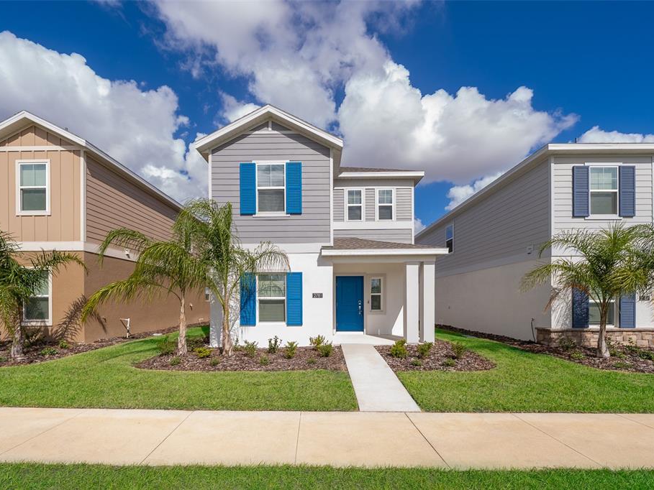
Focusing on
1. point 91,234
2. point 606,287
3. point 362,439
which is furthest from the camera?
point 91,234

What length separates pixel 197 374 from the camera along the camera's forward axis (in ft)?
26.2

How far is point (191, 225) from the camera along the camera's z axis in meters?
9.32

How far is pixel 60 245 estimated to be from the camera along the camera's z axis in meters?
11.1

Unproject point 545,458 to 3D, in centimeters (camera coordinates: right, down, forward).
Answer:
(264, 258, 452)

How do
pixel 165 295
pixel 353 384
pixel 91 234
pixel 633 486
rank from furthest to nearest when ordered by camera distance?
pixel 165 295 > pixel 91 234 > pixel 353 384 > pixel 633 486

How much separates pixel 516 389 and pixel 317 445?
4456 mm

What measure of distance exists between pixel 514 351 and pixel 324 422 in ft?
25.5

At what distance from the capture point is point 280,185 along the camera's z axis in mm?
11285

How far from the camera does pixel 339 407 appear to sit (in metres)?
6.16

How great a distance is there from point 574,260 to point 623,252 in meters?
1.39

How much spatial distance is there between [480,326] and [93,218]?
16.0m

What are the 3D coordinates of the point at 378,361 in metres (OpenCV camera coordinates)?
(1.28, 2.92, 9.28)

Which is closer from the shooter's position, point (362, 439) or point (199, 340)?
point (362, 439)

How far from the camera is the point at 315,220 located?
11346 millimetres

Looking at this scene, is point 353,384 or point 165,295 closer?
point 353,384

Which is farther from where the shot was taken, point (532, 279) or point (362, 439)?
point (532, 279)

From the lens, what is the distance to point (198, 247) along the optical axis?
31.3 ft

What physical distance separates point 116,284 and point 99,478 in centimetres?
596

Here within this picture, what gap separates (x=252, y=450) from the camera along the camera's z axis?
4.52 metres

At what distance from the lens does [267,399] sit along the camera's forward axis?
6439 mm

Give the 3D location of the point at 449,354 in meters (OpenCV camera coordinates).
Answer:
(3.33, 3.00, 10.13)

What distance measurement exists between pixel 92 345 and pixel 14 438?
6.92 m
